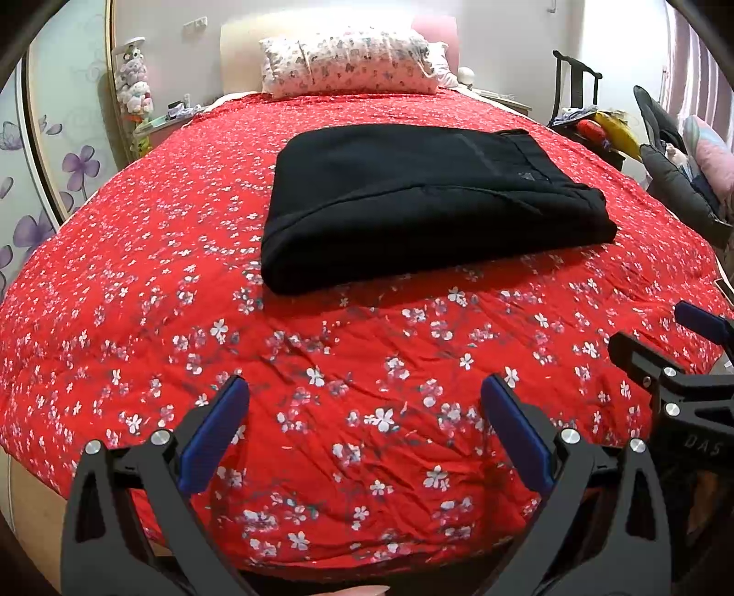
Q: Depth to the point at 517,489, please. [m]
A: 0.090 metres
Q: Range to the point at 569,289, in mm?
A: 162 millimetres
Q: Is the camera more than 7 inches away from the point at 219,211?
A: Yes
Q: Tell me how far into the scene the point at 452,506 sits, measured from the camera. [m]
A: 0.090 metres
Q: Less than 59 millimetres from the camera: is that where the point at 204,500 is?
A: No
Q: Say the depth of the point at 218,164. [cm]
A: 37.7 centimetres
